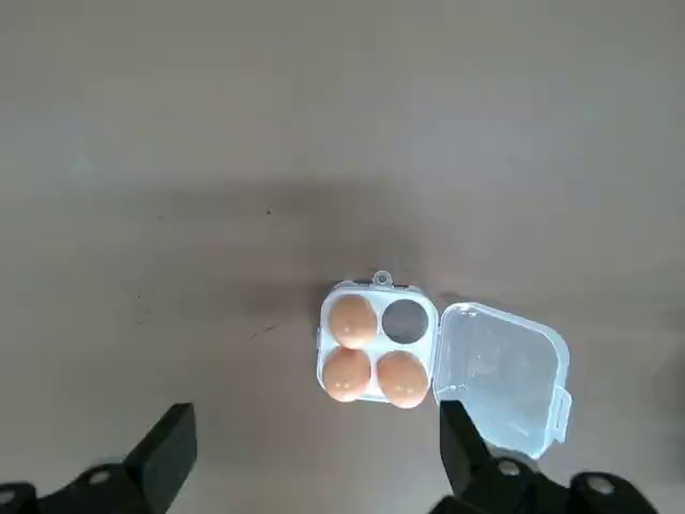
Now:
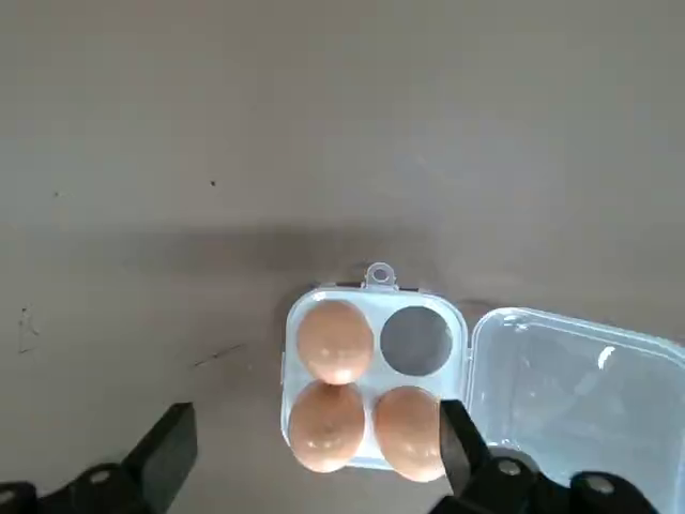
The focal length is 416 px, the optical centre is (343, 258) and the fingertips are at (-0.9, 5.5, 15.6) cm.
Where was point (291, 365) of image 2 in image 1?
[324, 337]
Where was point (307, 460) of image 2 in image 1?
[334, 395]
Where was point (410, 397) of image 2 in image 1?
[400, 357]
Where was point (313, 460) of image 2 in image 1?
[338, 395]
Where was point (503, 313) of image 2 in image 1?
[460, 305]
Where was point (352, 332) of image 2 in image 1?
[363, 316]
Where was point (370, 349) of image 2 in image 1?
[375, 326]
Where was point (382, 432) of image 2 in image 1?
[382, 378]
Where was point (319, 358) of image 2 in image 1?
[342, 332]
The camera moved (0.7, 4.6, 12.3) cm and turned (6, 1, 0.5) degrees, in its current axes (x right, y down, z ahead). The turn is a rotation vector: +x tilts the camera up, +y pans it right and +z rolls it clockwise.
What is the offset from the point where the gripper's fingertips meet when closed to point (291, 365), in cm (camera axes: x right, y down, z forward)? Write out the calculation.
Same point in image 1: (324, 337)
Lens distortion: small
With the camera's turn undone = (324, 337) rotated by (-6, -1, -0.5) degrees = (317, 384)
Disparity in x = 317 − 291 = 26 px
Pixels from centre = 317 − 343 = -26 px
Depth = (focal length × move right − pixels from centre × move ahead) / disparity = (416 × 0.7 − (-26) × 12.3) / 26 = (291.2 − (-319.8)) / 26 = 611 / 26 = 23.5 cm
Right of the camera = (x − centre x) × depth / focal length = (291 − 343) × 23.5 / 416 = -2.9 cm
Down from the camera = (y − centre y) × depth / focal length = (365 − 258) × 23.5 / 416 = 6.0 cm
Offset = (right, down, depth) − fingertips = (-2.9, 6.0, 23.5) − (-0.9, 5.5, 15.6) = (-2.0, 0.5, 7.9) cm
Would closing now pinch that exact spot? no
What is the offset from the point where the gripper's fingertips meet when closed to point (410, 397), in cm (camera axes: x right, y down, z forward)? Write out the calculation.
Same point in image 1: (400, 357)
Lens distortion: small
With the camera's turn undone = (400, 357) rotated by (-6, -1, -0.5) degrees = (395, 404)
Disparity in x = 395 − 410 = -15 px
Pixels from centre = 395 − 343 = 52 px
Depth = (focal length × move right − pixels from centre × move ahead) / disparity = (416 × 0.7 − 52 × 12.3) / (-15) = (291.2 − 639.6) / (-15) = -348.4 / (-15) = 23.2 cm
Right of the camera = (x − centre x) × depth / focal length = (410 − 343) × 23.2 / 416 = 3.7 cm
Down from the camera = (y − centre y) × depth / focal length = (397 − 258) × 23.2 / 416 = 7.8 cm
Offset = (right, down, depth) − fingertips = (3.7, 7.8, 23.2) − (-0.9, 5.5, 15.6) = (4.6, 2.3, 7.6) cm
Would closing now pinch that exact spot? no
